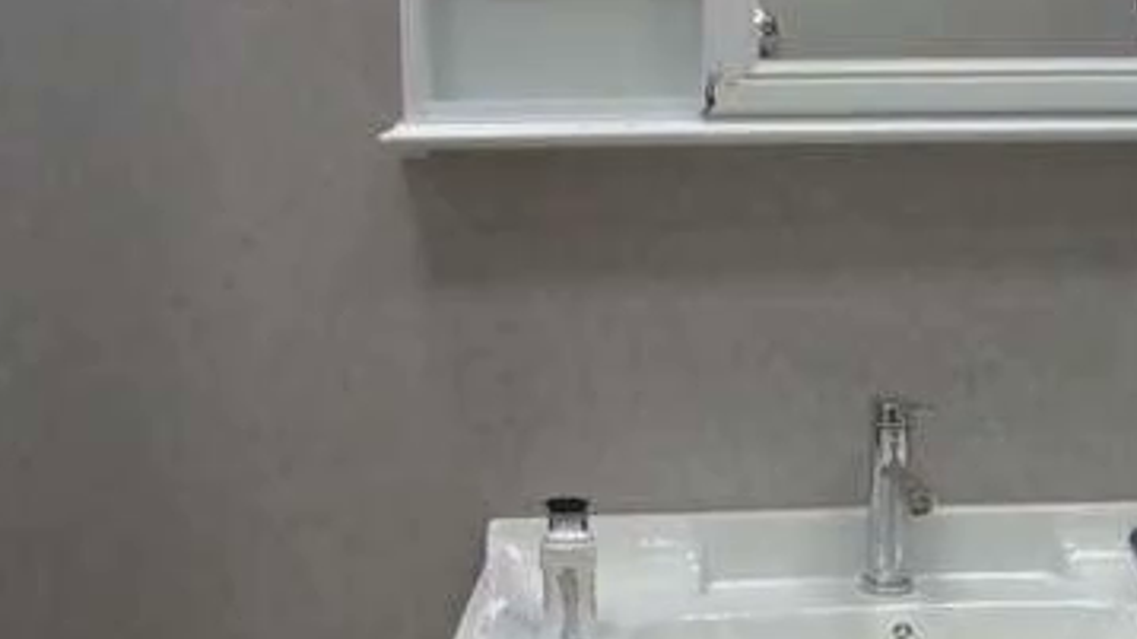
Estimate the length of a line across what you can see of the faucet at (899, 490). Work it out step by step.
Physical size ≈ 19.0 cm
Edge pixels: (894, 593), (905, 403)
Size in pixels = sqrt((905 - 894)^2 + (593 - 403)^2) = 190 px
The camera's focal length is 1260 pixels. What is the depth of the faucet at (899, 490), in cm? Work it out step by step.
Depth = focal length * physical size / size in pixels = 1260 * 19.0 / 190 = 126.0 cm
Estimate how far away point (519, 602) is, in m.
1.152
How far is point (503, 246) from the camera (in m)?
1.248
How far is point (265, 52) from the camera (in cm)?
122.0
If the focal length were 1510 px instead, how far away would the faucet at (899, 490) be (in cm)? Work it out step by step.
Depth = focal length * physical size / size in pixels = 1510 * 19.0 / 190 = 151.0 cm
